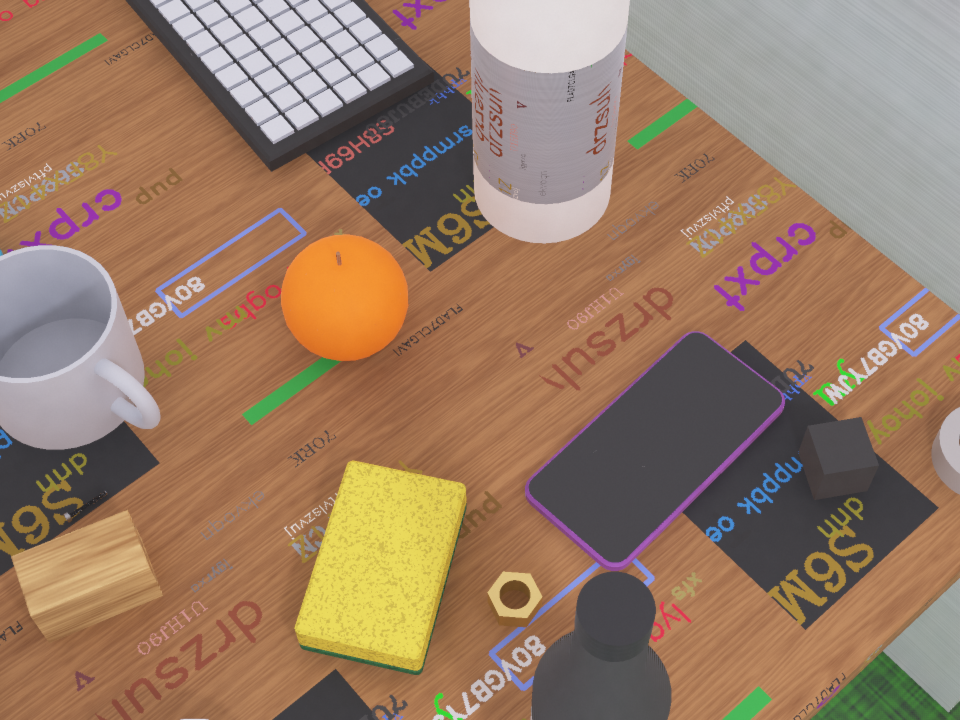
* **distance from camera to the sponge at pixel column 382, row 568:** 794mm.
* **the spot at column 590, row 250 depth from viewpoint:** 935mm.
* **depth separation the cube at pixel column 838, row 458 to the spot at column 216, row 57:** 182mm.
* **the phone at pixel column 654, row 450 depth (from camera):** 850mm.
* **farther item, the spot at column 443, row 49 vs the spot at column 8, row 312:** The spot at column 443, row 49.
